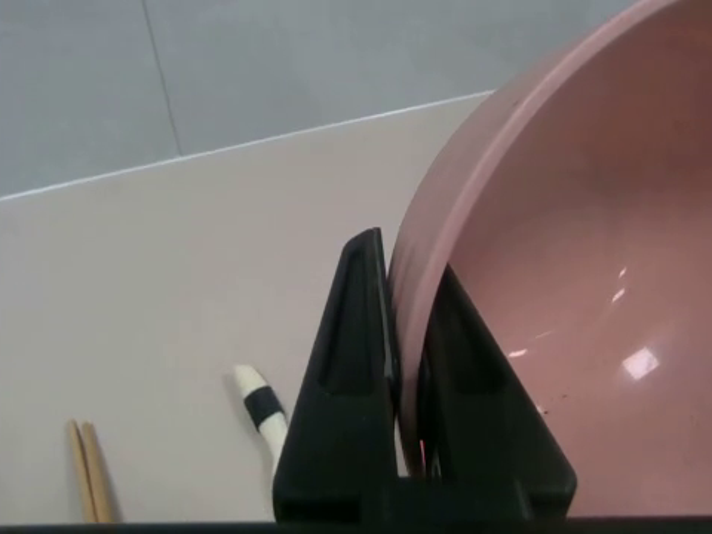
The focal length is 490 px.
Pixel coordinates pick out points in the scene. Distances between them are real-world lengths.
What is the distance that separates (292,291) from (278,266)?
1.54 inches

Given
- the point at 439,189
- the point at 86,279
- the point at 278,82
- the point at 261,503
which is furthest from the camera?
the point at 278,82

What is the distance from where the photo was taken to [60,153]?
0.557 metres

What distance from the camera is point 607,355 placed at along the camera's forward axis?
0.544 feet

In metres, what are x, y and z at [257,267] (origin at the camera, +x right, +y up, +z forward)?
(-0.101, -0.001, 0.505)

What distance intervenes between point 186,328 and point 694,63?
1.348ft

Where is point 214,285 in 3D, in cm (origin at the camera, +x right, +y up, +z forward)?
(-13.9, -1.8, 48.0)

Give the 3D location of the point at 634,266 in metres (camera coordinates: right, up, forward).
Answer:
(0.094, 0.000, 0.164)

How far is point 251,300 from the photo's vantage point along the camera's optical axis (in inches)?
18.57

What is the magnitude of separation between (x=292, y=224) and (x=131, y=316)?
0.203m

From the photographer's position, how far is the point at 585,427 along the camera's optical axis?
16.0 centimetres

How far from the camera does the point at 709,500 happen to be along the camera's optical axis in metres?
0.146

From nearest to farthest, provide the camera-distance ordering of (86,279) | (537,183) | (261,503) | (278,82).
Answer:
1. (537,183)
2. (261,503)
3. (86,279)
4. (278,82)

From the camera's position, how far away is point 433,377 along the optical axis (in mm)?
88

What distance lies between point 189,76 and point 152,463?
43.4 centimetres

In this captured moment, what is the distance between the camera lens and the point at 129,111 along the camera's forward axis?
56.7cm

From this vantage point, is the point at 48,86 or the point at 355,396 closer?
the point at 355,396

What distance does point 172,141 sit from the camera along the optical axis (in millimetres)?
619

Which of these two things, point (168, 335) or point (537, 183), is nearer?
point (537, 183)

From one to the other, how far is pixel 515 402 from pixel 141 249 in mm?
492

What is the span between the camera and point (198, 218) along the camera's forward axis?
1.800ft

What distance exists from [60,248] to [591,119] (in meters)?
0.510
